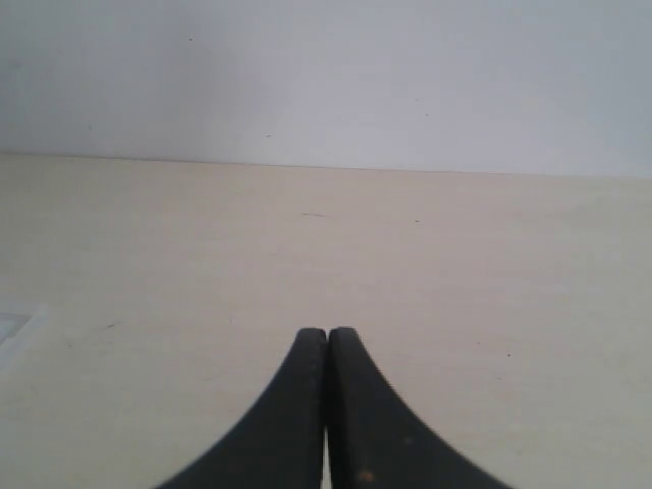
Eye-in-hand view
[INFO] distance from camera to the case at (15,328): 0.411 meters
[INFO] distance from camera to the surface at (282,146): 0.690 meters
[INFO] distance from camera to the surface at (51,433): 0.327 meters
